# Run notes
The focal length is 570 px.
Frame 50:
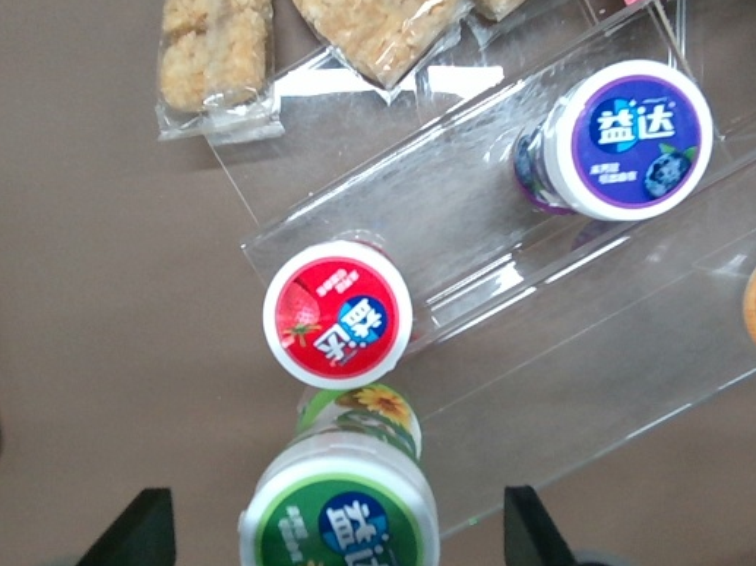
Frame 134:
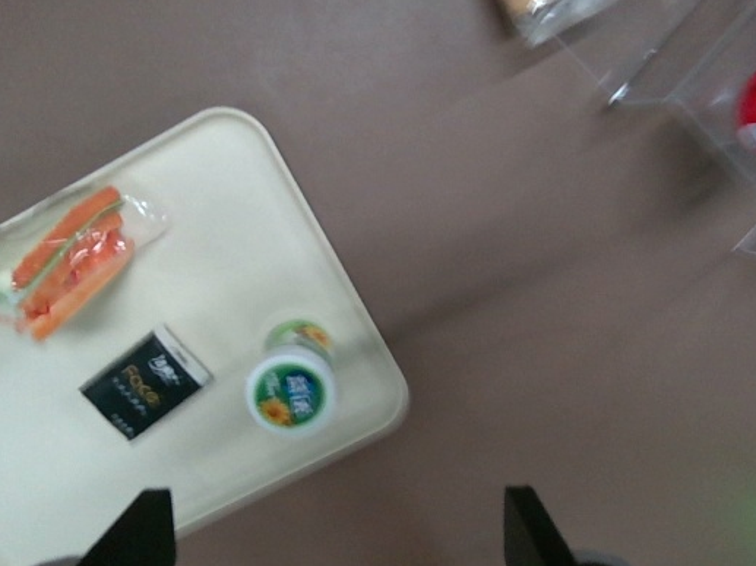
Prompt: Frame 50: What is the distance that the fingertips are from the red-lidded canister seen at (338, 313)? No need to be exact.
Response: About 7 centimeters

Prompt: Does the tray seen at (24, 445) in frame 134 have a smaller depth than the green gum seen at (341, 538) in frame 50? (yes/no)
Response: No

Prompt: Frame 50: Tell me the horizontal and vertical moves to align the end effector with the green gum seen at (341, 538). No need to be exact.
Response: Left: 0 centimeters, then down: 1 centimeter

